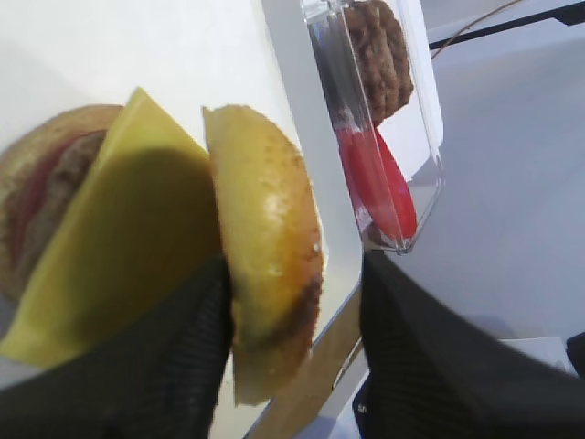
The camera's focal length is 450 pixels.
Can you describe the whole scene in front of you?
Two dark, blurry gripper fingers reach in from the bottom, with a curved golden-brown piece that looks like a bun between them. Beside it on a white surface are a flat yellow piece like a cheese slice and a round tan and brown item. On the other side is a container with a bumpy brown piece and a red piece in it, with a greyish surface beyond.

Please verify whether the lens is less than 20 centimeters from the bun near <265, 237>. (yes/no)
Yes

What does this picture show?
It shows your dark gripper fingers around a golden-brown bun-like piece, among other items that look like burger ingredients on a white surface and in a container.

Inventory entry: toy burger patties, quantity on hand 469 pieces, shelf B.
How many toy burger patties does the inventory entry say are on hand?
The entry says 469 pieces are on hand.

